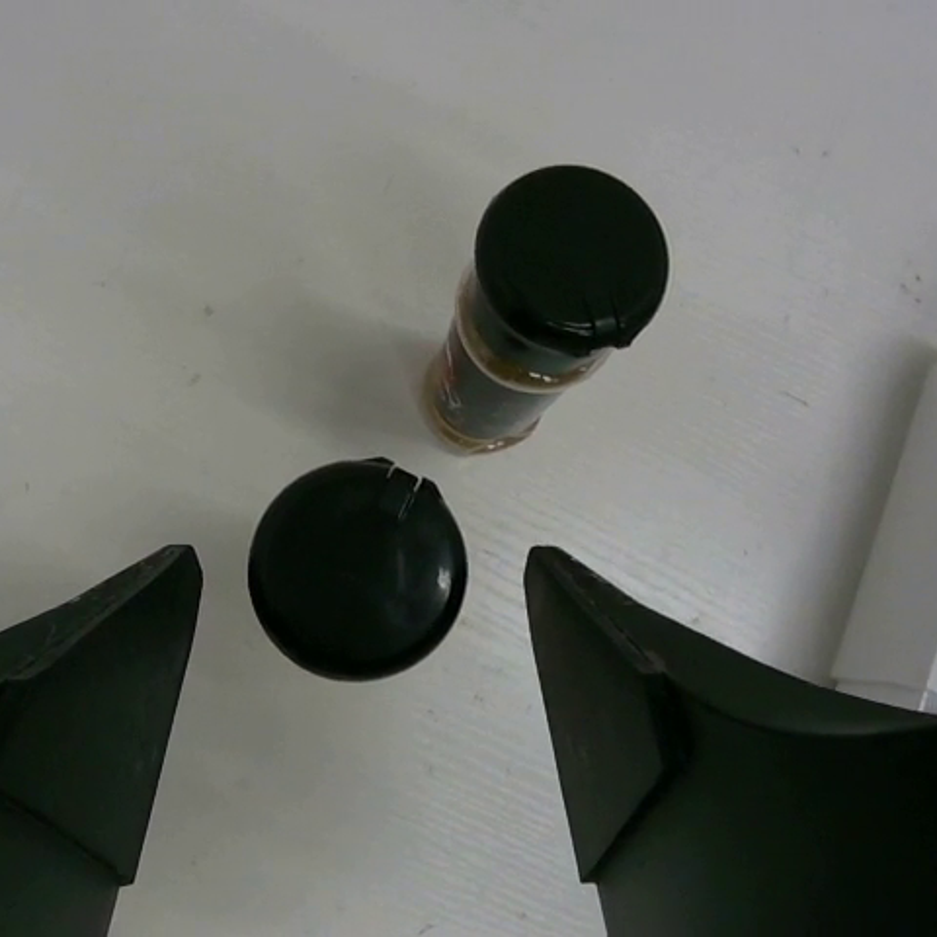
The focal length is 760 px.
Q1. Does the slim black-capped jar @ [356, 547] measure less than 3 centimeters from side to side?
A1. nope

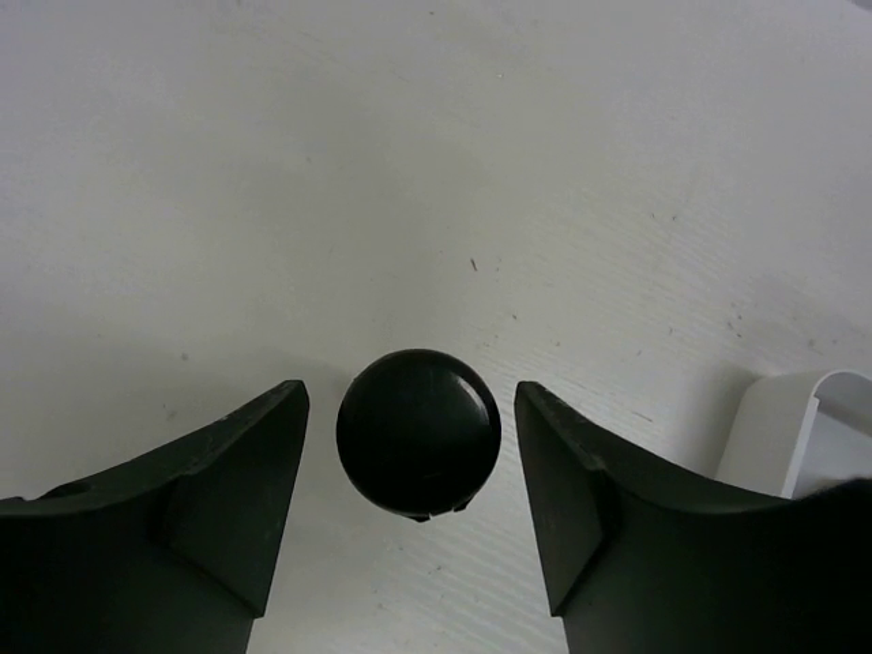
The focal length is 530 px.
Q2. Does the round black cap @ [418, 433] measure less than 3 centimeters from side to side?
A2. nope

